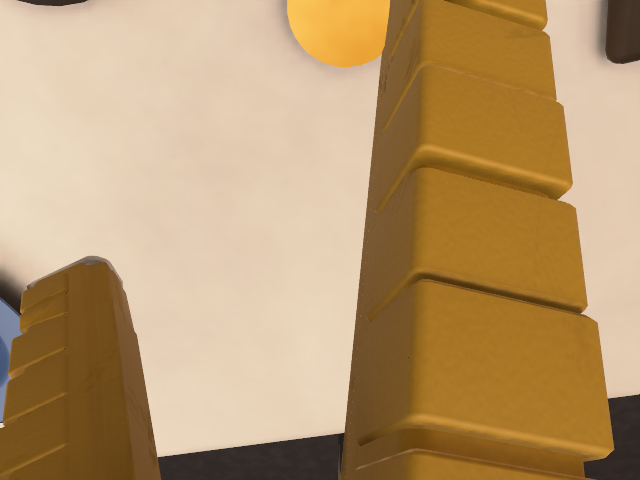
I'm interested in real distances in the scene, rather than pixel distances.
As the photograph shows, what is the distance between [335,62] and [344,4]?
1.09 inches

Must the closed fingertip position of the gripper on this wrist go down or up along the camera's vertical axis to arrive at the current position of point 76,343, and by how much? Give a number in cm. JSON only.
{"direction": "down", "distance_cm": 2.5}

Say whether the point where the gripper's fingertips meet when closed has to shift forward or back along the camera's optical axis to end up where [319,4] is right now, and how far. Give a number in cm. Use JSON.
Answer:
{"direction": "forward", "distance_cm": 11.7}

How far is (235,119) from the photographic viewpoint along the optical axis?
0.31 meters

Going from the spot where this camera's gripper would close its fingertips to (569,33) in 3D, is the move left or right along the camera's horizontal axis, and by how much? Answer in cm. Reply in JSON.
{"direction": "right", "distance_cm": 12.1}

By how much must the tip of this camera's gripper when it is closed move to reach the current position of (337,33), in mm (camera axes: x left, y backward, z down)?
(-5, -125, -95)

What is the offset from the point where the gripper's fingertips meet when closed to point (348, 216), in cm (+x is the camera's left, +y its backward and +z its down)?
(-1.4, -20.6, -1.1)

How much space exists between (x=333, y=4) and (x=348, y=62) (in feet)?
0.09

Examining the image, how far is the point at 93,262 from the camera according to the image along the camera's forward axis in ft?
0.47

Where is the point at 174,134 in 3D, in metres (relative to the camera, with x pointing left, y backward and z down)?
(0.082, -0.314, -0.060)

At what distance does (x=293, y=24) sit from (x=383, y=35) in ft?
0.14

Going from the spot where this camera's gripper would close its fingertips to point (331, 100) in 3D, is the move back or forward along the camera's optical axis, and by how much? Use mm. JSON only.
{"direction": "forward", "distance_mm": 159}

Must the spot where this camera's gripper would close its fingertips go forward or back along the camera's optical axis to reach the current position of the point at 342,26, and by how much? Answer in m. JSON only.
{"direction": "forward", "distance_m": 0.123}

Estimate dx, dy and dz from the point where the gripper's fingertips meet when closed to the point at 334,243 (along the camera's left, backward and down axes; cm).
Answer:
(-0.6, -22.0, 0.6)

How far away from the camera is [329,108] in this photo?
30.3 cm

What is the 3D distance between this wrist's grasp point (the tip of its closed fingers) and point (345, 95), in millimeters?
174

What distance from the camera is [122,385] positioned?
10.7 cm

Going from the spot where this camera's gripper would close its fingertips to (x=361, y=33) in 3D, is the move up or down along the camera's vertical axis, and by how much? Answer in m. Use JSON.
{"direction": "up", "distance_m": 0.095}

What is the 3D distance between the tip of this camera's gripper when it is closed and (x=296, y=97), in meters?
0.17

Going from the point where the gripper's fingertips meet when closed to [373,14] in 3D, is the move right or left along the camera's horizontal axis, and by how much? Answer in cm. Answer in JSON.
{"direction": "right", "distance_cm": 2.2}
